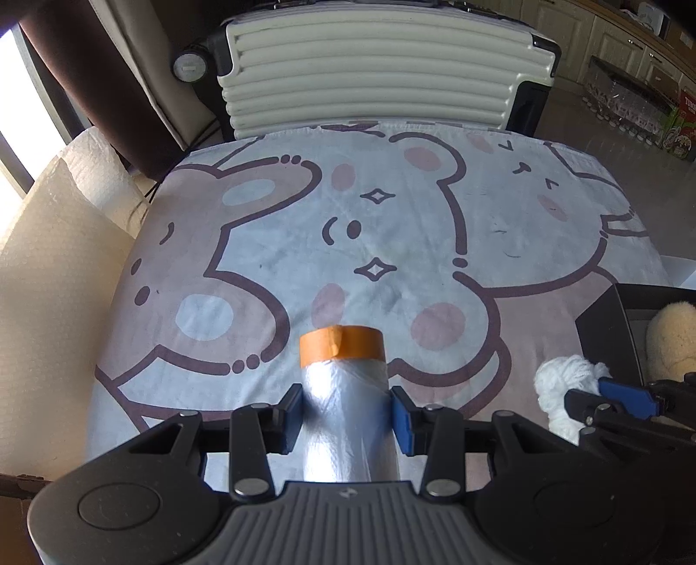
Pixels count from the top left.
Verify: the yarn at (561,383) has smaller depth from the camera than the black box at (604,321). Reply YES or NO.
YES.
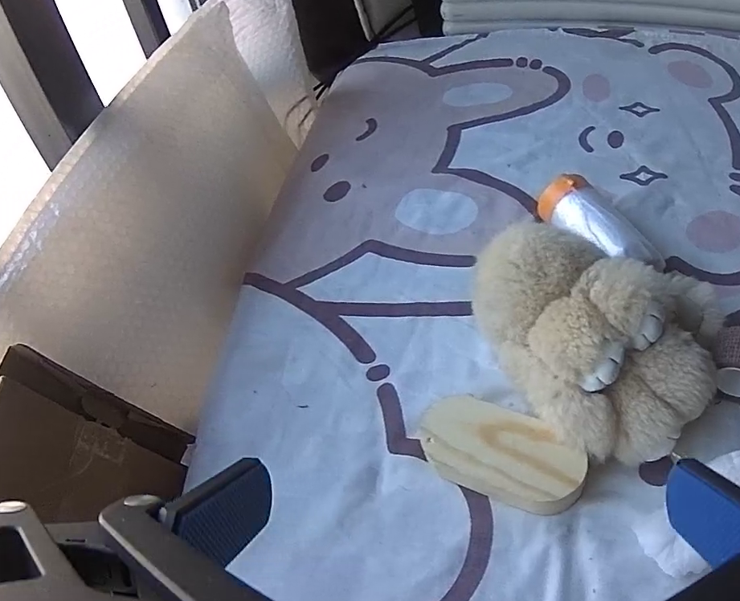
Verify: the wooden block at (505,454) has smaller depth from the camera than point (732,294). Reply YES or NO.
YES.
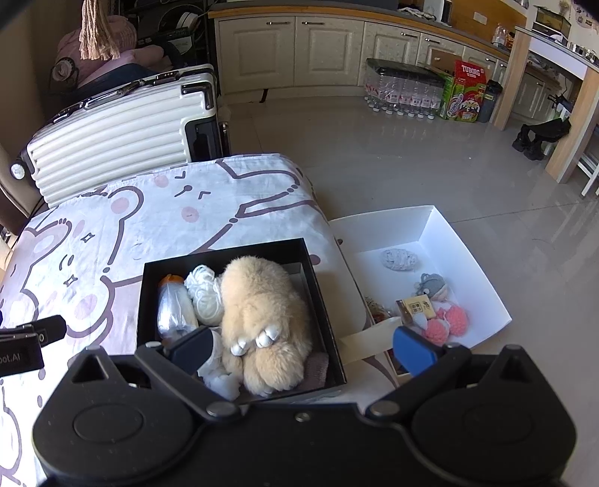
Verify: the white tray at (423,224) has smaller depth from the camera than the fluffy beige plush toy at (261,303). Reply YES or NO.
NO.
